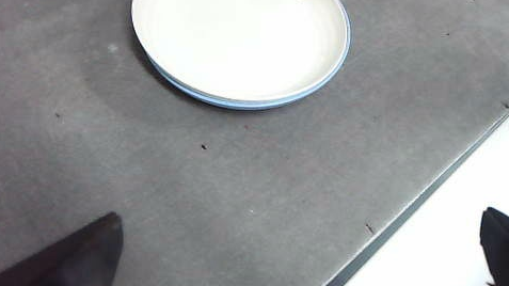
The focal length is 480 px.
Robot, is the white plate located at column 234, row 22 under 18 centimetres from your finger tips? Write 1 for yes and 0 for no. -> 0
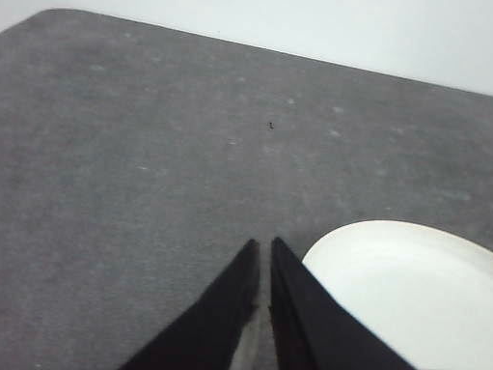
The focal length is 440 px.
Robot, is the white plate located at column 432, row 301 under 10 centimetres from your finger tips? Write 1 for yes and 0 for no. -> 0
